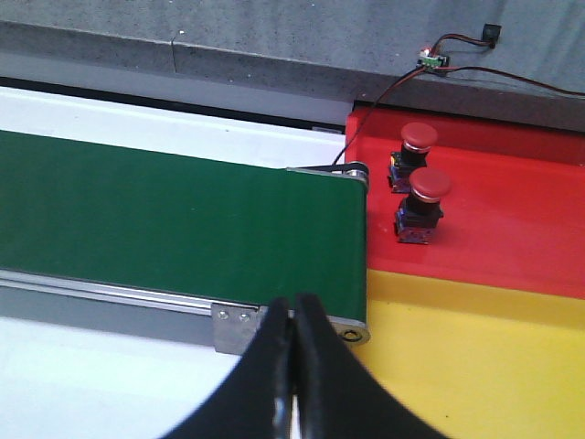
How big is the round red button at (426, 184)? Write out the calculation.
True span ≈ 3.6 cm
Edges: (410, 184), (451, 184)
Span in pixels = 451 - 410 = 41 px
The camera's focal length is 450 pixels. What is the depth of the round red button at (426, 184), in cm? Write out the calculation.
Distance = focal length × true span / span in pixels = 450 × 3.6 / 41 = 39.5 cm
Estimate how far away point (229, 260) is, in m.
0.346
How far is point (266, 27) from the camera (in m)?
0.566
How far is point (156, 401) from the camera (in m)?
0.338
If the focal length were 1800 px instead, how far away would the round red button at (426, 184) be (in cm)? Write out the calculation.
Distance = focal length × true span / span in pixels = 1800 × 3.6 / 41 = 158.0 cm
